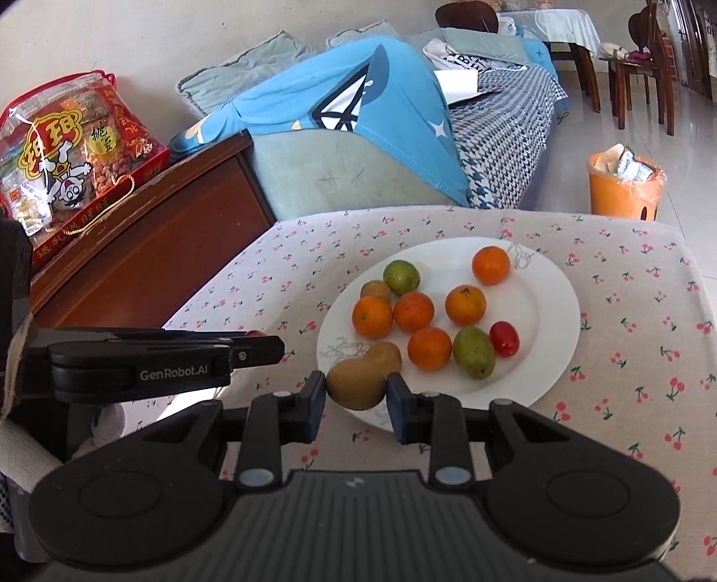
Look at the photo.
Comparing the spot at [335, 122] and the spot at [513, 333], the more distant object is the spot at [335, 122].
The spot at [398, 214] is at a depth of 16.3 inches.
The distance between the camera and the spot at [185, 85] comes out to 22.7 inches.
